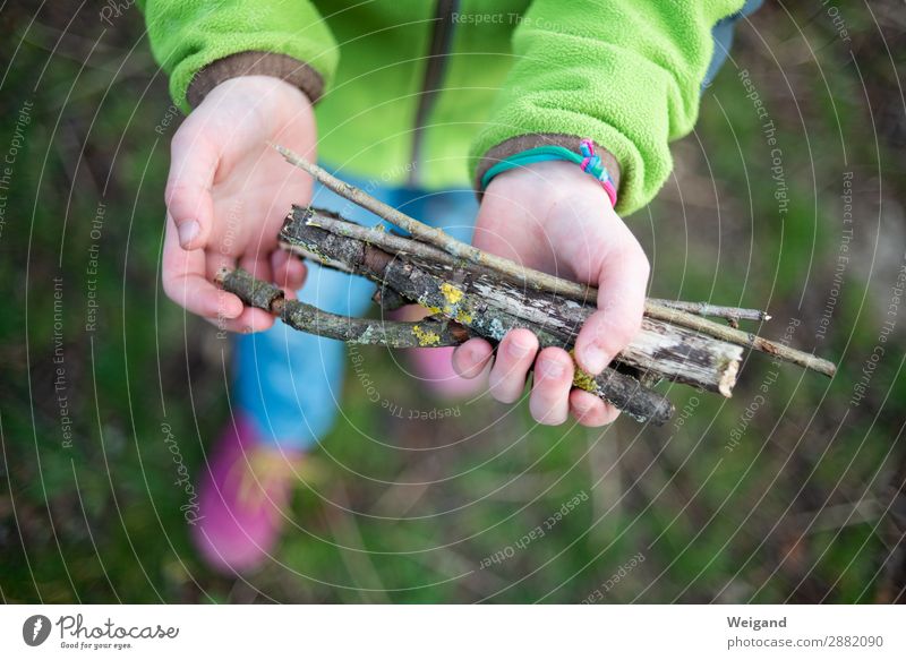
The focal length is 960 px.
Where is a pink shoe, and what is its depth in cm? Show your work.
Pixel: (242, 499)
Edge pixels: (227, 573), (251, 425)
Span in pixels = sqrt((251 - 227)^2 + (573 - 425)^2) = 150 px
True span ≈ 10.1 cm
Depth = focal length * true span / span in pixels = 960 * 10.1 / 150 = 64.6 cm
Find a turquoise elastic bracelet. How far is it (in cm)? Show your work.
Pixel: (558, 155)
Edge pixels: (489, 168), (606, 168)
Span in pixels = 606 - 489 = 117 px
True span ≈ 5.5 cm
Depth = focal length * true span / span in pixels = 960 * 5.5 / 117 = 45.1 cm
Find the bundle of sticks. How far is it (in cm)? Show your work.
Pixel: (503, 305)
Edge pixels: (222, 273), (834, 373)
Span in pixels = sqrt((834 - 222)^2 + (373 - 273)^2) = 620 px
True span ≈ 27.7 cm
Depth = focal length * true span / span in pixels = 960 * 27.7 / 620 = 42.9 cm
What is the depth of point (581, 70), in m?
0.467
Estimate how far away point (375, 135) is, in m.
0.581
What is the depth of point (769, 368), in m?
0.657
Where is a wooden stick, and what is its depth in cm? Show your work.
Pixel: (541, 276)
Edge pixels: (274, 145), (831, 376)
Span in pixels = sqrt((831 - 274)^2 + (376 - 145)^2) = 603 px
True span ≈ 27.0 cm
Depth = focal length * true span / span in pixels = 960 * 27.0 / 603 = 43.0 cm
